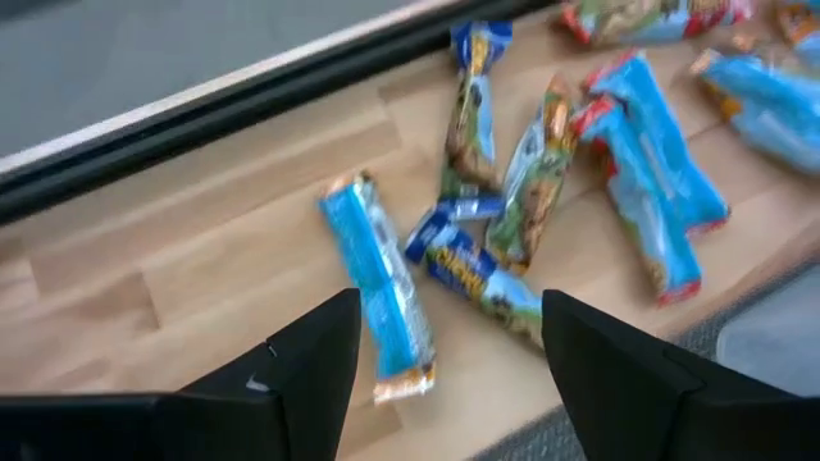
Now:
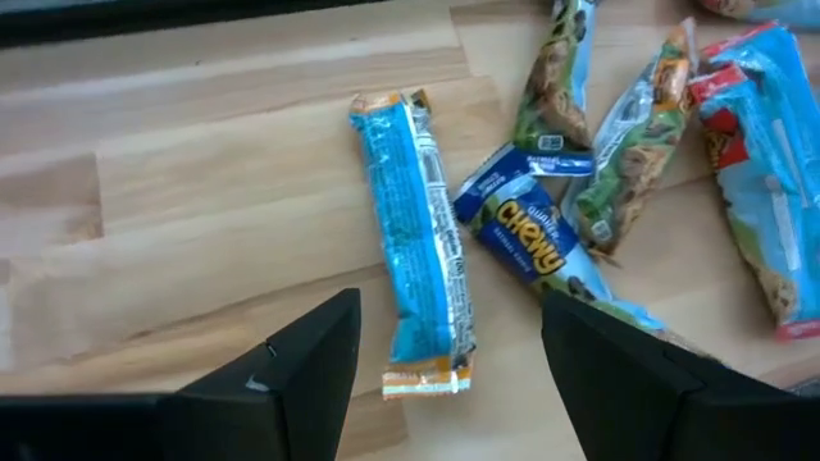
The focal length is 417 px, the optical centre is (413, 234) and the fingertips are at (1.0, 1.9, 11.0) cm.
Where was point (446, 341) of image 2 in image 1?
[413, 357]
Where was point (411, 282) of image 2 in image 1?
[381, 322]
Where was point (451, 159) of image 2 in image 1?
[399, 216]
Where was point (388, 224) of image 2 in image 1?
[358, 281]
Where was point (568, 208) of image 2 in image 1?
[489, 240]
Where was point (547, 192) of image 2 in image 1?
[469, 234]
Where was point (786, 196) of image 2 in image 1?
[649, 197]
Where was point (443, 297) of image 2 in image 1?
[404, 329]
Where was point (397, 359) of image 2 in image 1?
[381, 377]
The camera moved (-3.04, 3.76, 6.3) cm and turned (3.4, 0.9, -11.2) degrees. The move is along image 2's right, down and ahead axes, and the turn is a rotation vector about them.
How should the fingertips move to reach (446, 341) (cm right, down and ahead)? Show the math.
Same point in image 1: (413, 357)
Lens distortion: small
With the camera's turn undone = (413, 357) rotated by (-3.4, -0.9, 11.2) degrees = (380, 381)
Disparity in x = 380 − 446 = -66 px
Pixels from centre = 380 − 413 = -33 px
Depth = (focal length × move right − pixels from centre × move ahead) / disparity = (417 × (-3.04) − (-33) × 6.3) / (-66) = (-1267.68 − (-207.9)) / (-66) = -1059.78 / (-66) = 16.1 cm
Right of the camera = (x − centre x) × depth / focal length = (446 − 413) × 16.1 / 417 = 1.3 cm
Down from the camera = (y − centre y) × depth / focal length = (341 − 234) × 16.1 / 417 = 4.1 cm
Offset = (right, down, depth) − fingertips = (1.3, 4.1, 16.1) − (1.0, 1.9, 11.0) = (0.3, 2.2, 5.1) cm
Would the fingertips close on that exact spot? no
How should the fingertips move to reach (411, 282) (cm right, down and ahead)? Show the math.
Same point in image 1: (381, 322)
Lens distortion: small
With the camera's turn undone = (381, 322) rotated by (-3.4, -0.9, 11.2) degrees = (355, 340)
Disparity in y = 340 − 282 = 58 px
Pixels from centre = 340 − 234 = 106 px
Depth = (focal length × move down − pixels from centre × move ahead) / disparity = (417 × 3.76 − 106 × 6.3) / 58 = (1567.92 − 667.8) / 58 = 900.12 / 58 = 15.5 cm
Right of the camera = (x − centre x) × depth / focal length = (411 − 413) × 15.5 / 417 = -0.1 cm
Down from the camera = (y − centre y) × depth / focal length = (282 − 234) × 15.5 / 417 = 1.8 cm
Offset = (right, down, depth) − fingertips = (-0.1, 1.8, 15.5) − (1.0, 1.9, 11.0) = (-1.1, -0.1, 4.5) cm
Would the fingertips close on that exact spot? no
